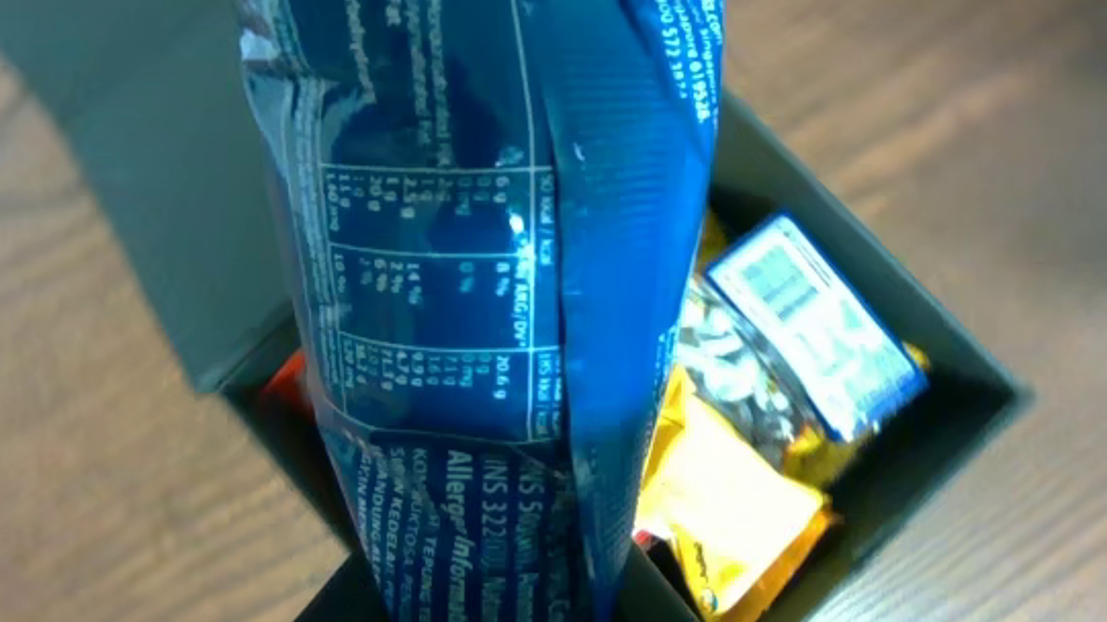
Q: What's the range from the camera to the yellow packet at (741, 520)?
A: About 20.7 cm.
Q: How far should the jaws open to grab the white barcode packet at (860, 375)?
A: About 3.4 cm.
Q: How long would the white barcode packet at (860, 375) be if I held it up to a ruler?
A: About 7.5 cm.
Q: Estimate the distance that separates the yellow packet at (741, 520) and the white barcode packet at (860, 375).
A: About 6.4 cm.
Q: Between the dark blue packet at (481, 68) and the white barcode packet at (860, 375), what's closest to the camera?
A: The dark blue packet.
